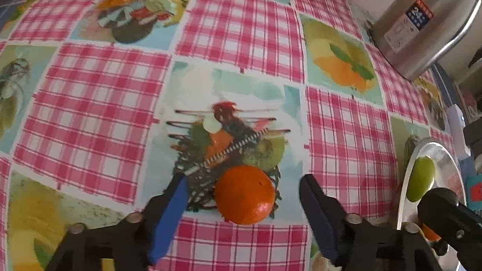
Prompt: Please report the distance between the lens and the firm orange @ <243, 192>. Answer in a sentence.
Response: Along the camera's viewing axis, the firm orange @ <243, 192> is 4.3 in out.

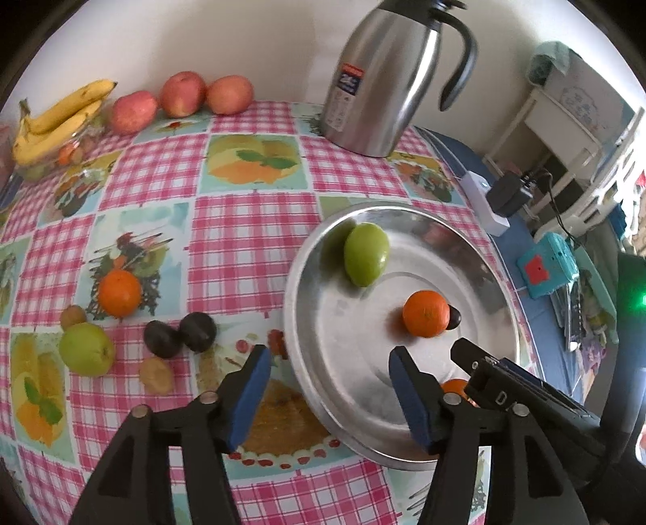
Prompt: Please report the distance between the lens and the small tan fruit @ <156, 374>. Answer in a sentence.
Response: Along the camera's viewing axis, the small tan fruit @ <156, 374> is 4.8 in out.

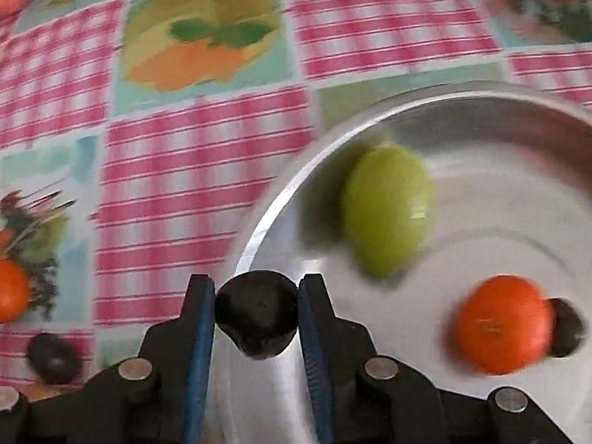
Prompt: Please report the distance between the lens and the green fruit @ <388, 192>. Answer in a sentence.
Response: Along the camera's viewing axis, the green fruit @ <388, 192> is 6.5 in out.

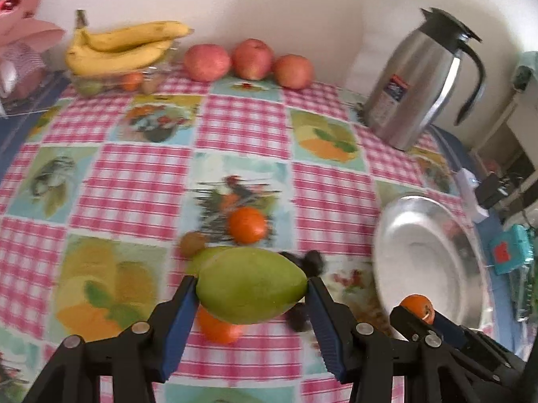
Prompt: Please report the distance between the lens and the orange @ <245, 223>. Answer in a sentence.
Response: Along the camera's viewing axis, the orange @ <245, 223> is 8.5 in out.

